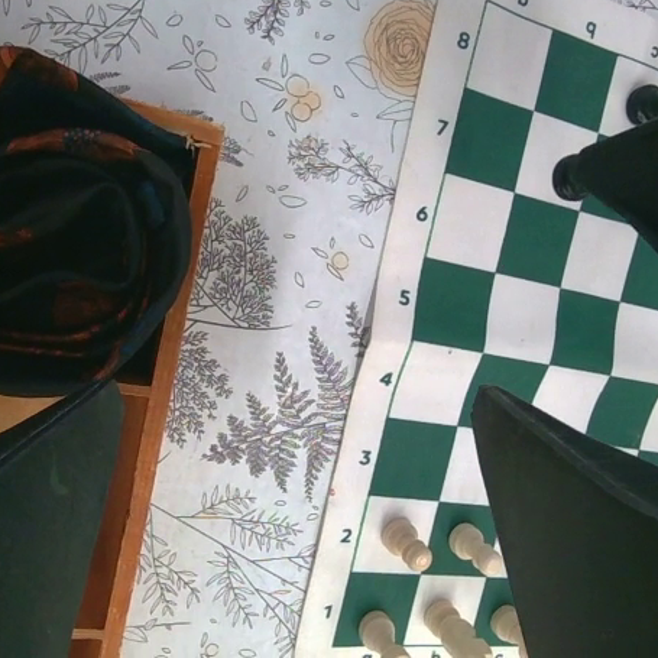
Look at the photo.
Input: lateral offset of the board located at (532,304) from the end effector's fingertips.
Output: Right 10.7 centimeters
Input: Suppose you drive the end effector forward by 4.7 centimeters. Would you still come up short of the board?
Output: Yes
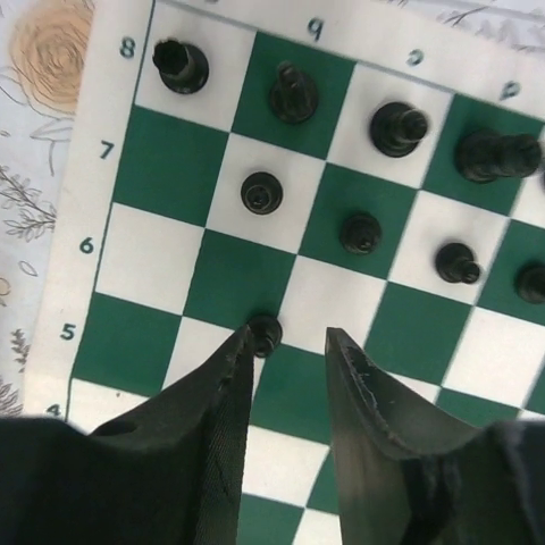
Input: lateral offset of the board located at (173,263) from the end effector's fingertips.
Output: Left 4.6 centimeters
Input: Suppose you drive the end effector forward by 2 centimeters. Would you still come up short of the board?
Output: Yes
